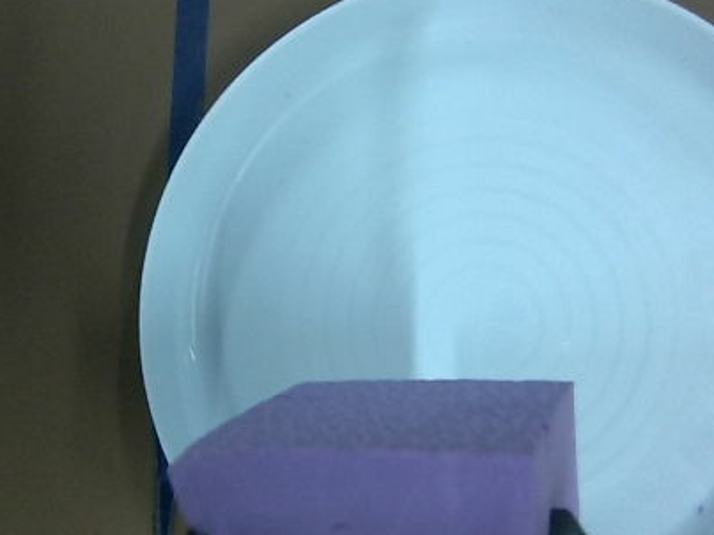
For this image, determine the depth of the point at (672, 77).
About 22.3 cm.
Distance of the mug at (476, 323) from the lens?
No mug in view.
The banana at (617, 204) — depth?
Banana not visible.
What distance separates the pale blue plate at (511, 257) from the camera?
About 23.2 cm.
Judging from the image, how far is the point at (181, 199) from the point at (18, 385)?
About 8.1 cm.
How far is the point at (337, 222) located from the purple block at (380, 523)?
About 11.8 cm.
